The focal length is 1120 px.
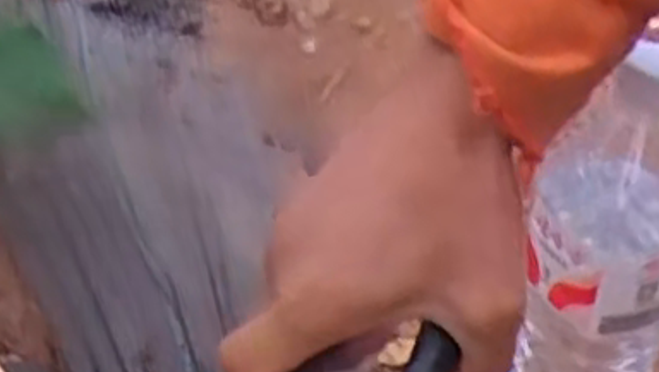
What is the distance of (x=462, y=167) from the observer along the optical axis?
35.6 centimetres

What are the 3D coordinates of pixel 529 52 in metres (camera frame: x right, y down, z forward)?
(0.060, -0.040, 0.343)

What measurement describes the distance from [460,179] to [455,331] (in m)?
0.05

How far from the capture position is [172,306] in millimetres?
597

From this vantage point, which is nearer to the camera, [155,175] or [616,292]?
[616,292]

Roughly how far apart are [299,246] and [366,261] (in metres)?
0.03

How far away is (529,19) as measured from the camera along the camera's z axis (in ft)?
1.13

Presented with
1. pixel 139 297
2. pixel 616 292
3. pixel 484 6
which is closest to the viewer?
pixel 484 6

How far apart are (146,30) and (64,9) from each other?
0.268ft

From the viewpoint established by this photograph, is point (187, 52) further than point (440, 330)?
Yes

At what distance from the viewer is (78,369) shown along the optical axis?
0.55 m

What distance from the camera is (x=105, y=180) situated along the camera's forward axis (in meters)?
0.65

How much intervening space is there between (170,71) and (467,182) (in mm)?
458

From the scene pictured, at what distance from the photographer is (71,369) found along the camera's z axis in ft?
1.79

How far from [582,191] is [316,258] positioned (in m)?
0.18

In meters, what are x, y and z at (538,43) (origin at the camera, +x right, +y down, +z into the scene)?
(0.063, -0.043, 0.346)

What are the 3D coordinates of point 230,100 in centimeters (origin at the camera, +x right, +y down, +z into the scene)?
(-6.8, -5.9, 76.8)

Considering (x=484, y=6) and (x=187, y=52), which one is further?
(x=187, y=52)

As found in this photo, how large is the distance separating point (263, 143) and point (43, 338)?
0.783 feet

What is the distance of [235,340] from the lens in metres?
0.39

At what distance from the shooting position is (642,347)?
1.642 ft

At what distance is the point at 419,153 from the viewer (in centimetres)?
36.1

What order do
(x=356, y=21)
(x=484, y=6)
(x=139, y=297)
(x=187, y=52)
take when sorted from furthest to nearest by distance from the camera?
(x=356, y=21)
(x=187, y=52)
(x=139, y=297)
(x=484, y=6)
